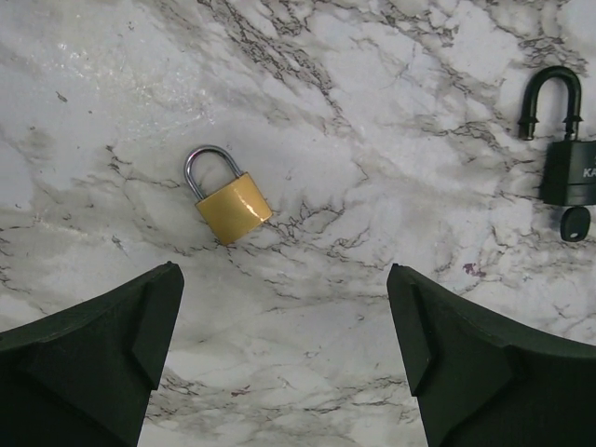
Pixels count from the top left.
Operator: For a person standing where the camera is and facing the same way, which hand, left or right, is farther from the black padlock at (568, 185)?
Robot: left
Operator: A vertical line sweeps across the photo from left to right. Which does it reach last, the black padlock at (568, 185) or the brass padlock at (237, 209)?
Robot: the black padlock
